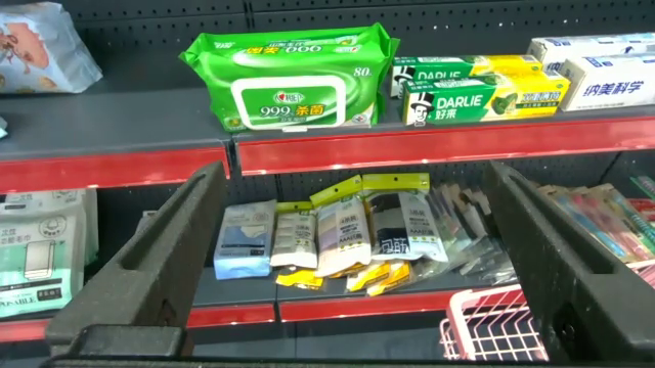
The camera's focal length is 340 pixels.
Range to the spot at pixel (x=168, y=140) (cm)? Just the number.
40.2

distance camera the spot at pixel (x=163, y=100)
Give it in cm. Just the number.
47.5

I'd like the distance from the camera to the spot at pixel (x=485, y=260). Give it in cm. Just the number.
71.8

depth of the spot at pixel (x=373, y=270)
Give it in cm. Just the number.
67.8

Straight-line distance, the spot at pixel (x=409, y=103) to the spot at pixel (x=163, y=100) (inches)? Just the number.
13.3

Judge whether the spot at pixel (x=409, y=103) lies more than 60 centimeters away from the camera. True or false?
false

